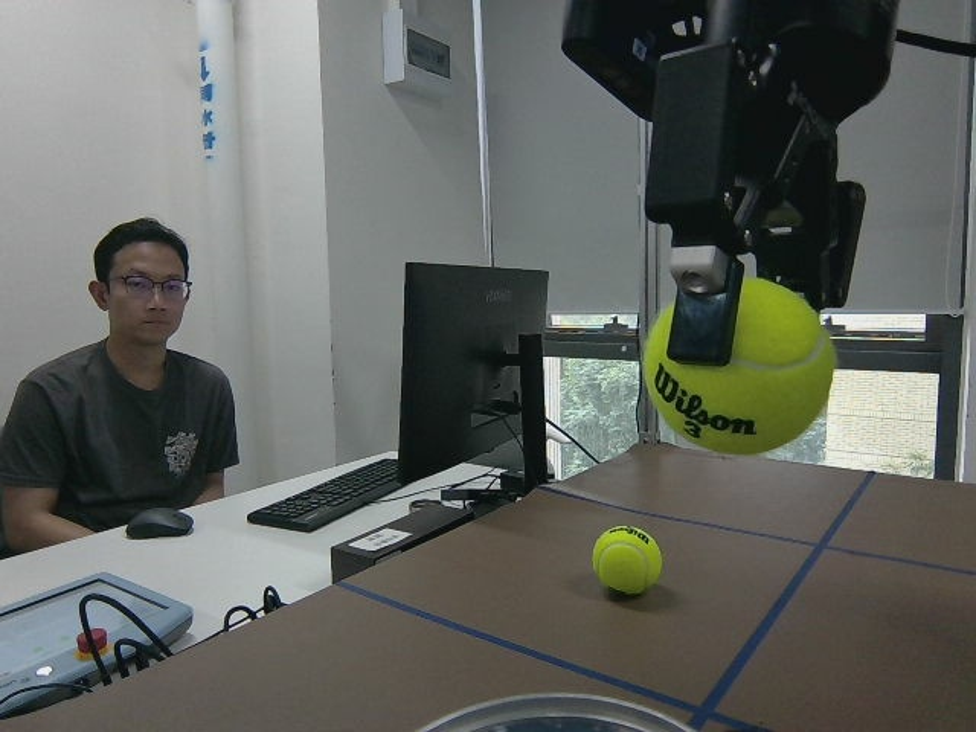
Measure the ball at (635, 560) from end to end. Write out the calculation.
True size ≈ 6.9 cm
Opposite edges: (592, 560), (662, 560)
Apparent size = 662 - 592 = 70 px
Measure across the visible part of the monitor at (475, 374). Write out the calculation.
True size ≈ 32.0 cm
Opposite edges: (472, 460), (479, 267)
Apparent size = sqrt((479 - 472)^2 + (460 - 267)^2) = 193 px
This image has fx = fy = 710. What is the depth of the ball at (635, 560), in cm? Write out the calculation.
Distance = focal length * true size / apparent size = 710 * 6.9 / 70 = 70.0 cm
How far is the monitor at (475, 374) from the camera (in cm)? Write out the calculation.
Distance = focal length * true size / apparent size = 710 * 32.0 / 193 = 117.7 cm
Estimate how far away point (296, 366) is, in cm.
233.9
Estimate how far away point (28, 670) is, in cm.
71.6
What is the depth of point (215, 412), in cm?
164.6
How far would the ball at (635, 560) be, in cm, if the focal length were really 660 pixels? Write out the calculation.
Distance = focal length * true size / apparent size = 660 * 6.9 / 70 = 65.1 cm
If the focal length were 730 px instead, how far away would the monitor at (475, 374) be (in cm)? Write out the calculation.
Distance = focal length * true size / apparent size = 730 * 32.0 / 193 = 121.0 cm
